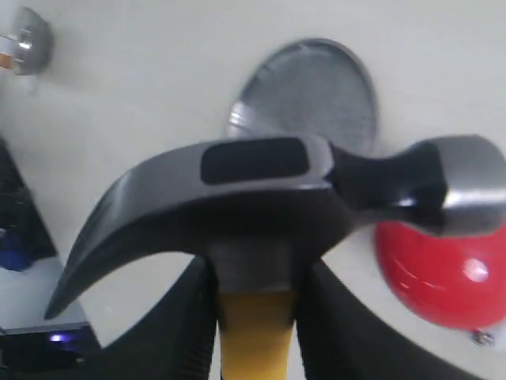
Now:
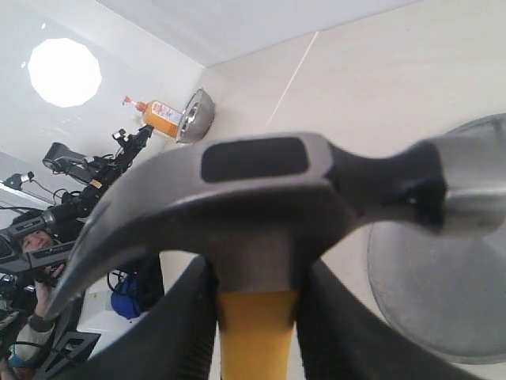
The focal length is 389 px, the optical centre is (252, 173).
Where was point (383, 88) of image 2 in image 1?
[217, 10]
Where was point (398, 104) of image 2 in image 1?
[231, 27]
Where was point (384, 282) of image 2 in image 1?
hidden
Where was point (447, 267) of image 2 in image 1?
hidden
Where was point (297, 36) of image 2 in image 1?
out of view
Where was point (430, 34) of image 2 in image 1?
out of view
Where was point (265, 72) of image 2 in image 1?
out of view
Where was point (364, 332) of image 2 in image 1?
on the gripper
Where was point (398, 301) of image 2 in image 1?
hidden
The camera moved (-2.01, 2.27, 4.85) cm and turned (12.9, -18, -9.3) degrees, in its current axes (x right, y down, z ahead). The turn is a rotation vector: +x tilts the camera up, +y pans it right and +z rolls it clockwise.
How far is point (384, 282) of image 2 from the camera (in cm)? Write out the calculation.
Same point in image 1: hidden, so can't triangulate
Depth ~ 36.7 cm
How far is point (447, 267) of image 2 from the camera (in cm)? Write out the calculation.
Same point in image 1: hidden, so can't triangulate
Depth ~ 33.0 cm
